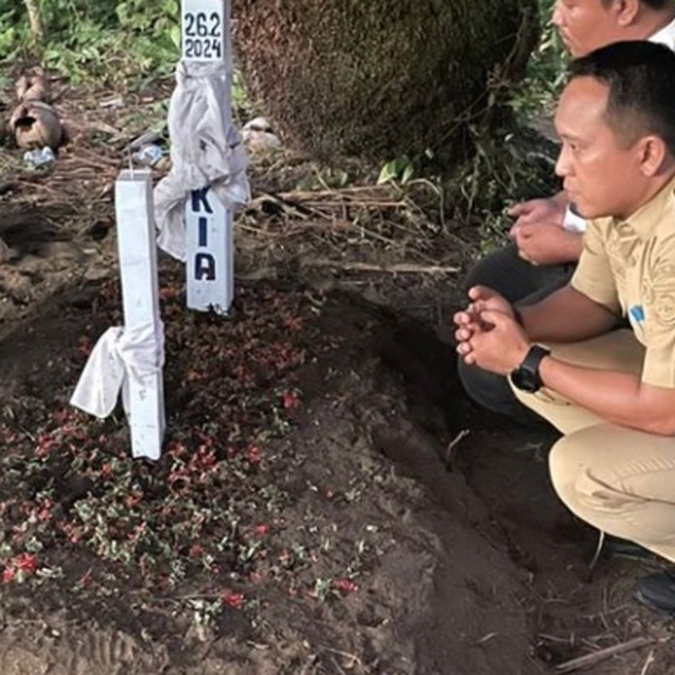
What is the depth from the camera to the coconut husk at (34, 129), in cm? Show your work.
Edges: (8, 127), (65, 127)
True size across the view ≈ 22.9 cm
Apparent size = 65 − 8 = 57 px
Focal length ≈ 1270 px
Distance = focal length × true size / apparent size = 1270 × 22.9 / 57 = 510.2 cm
